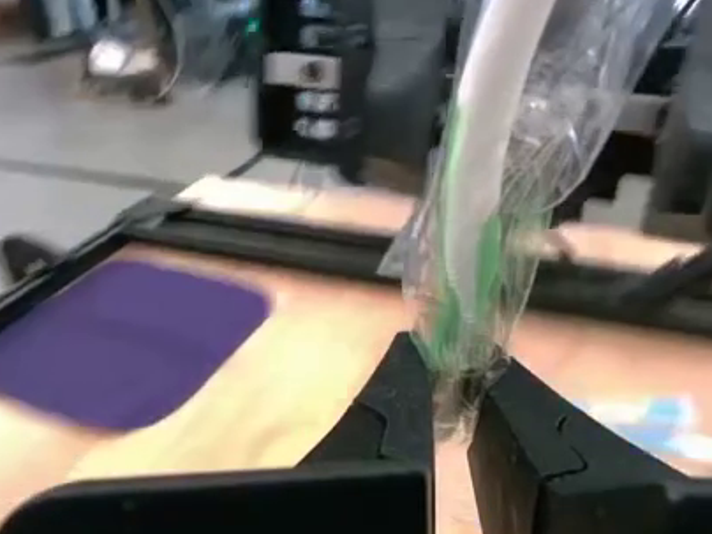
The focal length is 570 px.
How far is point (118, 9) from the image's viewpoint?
4.69 metres

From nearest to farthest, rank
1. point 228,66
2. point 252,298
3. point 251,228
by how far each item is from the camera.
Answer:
point 252,298 < point 251,228 < point 228,66

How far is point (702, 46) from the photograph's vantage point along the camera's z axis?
120mm

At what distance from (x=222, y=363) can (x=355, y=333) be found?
0.10 meters

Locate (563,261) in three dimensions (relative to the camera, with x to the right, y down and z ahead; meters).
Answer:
(0.189, -0.005, 0.507)

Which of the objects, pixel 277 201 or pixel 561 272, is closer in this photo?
pixel 561 272

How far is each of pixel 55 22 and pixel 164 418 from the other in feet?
18.92

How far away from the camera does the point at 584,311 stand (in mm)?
466

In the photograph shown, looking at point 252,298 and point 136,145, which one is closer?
point 252,298

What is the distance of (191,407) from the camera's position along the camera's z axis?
40.4 cm

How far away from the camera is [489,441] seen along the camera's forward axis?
0.08 m

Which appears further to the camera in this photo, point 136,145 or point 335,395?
point 136,145

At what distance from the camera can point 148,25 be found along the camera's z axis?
4420 millimetres

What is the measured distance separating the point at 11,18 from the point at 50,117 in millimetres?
2262

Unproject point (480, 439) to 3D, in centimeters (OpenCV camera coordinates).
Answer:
(1.8, 2.5, 8.3)

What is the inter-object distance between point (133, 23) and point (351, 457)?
521.1cm

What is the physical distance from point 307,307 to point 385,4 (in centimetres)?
37.2

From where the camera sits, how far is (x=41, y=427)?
395mm

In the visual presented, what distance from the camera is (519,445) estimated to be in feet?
0.21

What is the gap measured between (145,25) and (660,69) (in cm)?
495.0

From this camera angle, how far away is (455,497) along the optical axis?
33.2 centimetres

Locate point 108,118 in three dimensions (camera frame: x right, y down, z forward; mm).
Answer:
(-1677, -1008, 3967)

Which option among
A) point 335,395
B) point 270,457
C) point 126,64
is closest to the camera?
point 270,457
